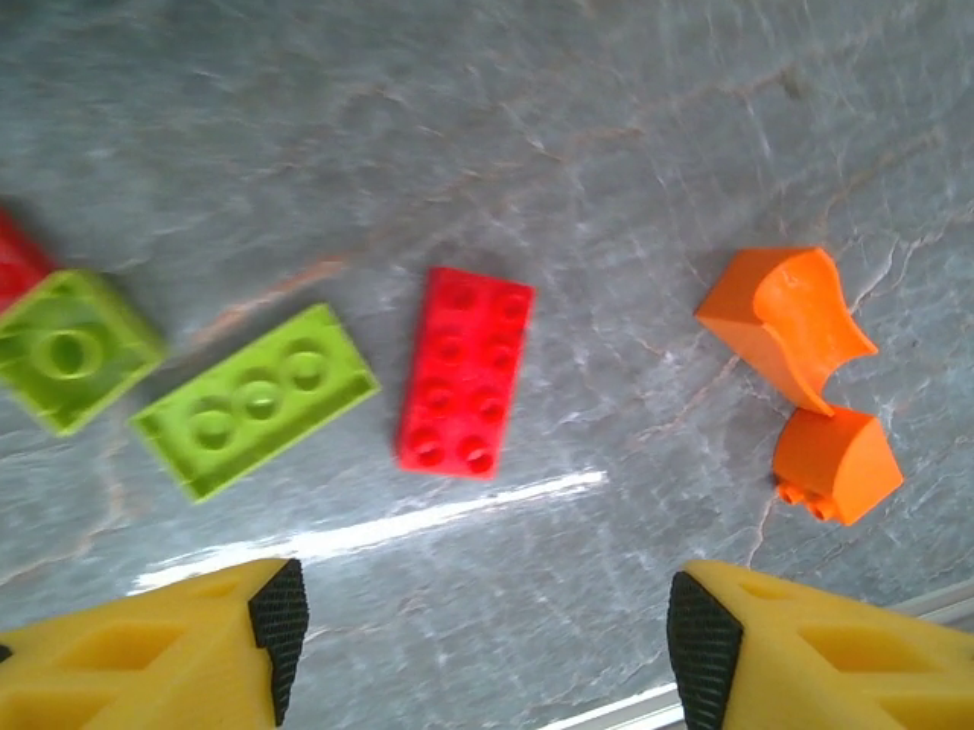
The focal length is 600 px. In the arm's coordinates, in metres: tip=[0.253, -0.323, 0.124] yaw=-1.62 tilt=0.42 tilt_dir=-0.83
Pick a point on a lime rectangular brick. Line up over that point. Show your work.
Lime rectangular brick: at (256, 399)
Spot straight below the gripper: (396, 432)
Gap right in the picture ≈ -0.041 m
Gap up in the picture ≈ 0.012 m
Picture right, in the arm's axes = (cos(yaw), sin(yaw)) = (cos(-1.62), sin(-1.62)) = (-0.049, -0.999)
Picture up, in the arm's axes = (-sin(yaw), cos(yaw)) = (0.999, -0.049)
Move = gap right × picture right + gap up × picture up = -0.041 × (-0.049, -0.999) + 0.012 × (0.999, -0.049) = (0.014, 0.040) m
Goal = tip + move = (0.253, -0.323) + (0.014, 0.040) = (0.267, -0.283) m
Distance to move = √(0.014² + 0.040²) = 0.042 m
Lined up to begin with (within 0.02 m)? 0.042 ≥ 0.02, so no
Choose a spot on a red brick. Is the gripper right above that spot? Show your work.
Red brick: at (467, 370)
Spot straight below the gripper: (396, 432)
Gap right in the picture ≈ 0.022 m
Gap up in the picture ≈ 0.019 m
Picture right, in the arm's axes = (cos(yaw), sin(yaw)) = (cos(-1.62), sin(-1.62)) = (-0.049, -0.999)
Picture up, in the arm's axes = (-sin(yaw), cos(yaw)) = (0.999, -0.049)
Move = gap right × picture right + gap up × picture up = 0.022 × (-0.049, -0.999) + 0.019 × (0.999, -0.049) = (0.018, -0.023) m
Goal = tip + move = (0.253, -0.323) + (0.018, -0.023) = (0.271, -0.346) m
Distance to move = √(0.018² + (-0.023)²) = 0.029 m
Lined up (within 0.02 m)? 0.029 ≥ 0.02, so no
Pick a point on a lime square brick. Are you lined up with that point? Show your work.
Lime square brick: at (69, 347)
Spot straight below the gripper: (396, 432)
Gap right in the picture ≈ -0.086 m
Gap up in the picture ≈ 0.032 m
Picture right, in the arm's axes = (cos(yaw), sin(yaw)) = (cos(-1.62), sin(-1.62)) = (-0.049, -0.999)
Picture up, in the arm's axes = (-sin(yaw), cos(yaw)) = (0.999, -0.049)
Move = gap right × picture right + gap up × picture up = -0.086 × (-0.049, -0.999) + 0.032 × (0.999, -0.049) = (0.036, 0.084) m
Goal = tip + move = (0.253, -0.323) + (0.036, 0.084) = (0.289, -0.239) m
Distance to move = √(0.036² + 0.084²) = 0.091 m
Lined up (within 0.02 m)? 0.091 ≥ 0.02, so no
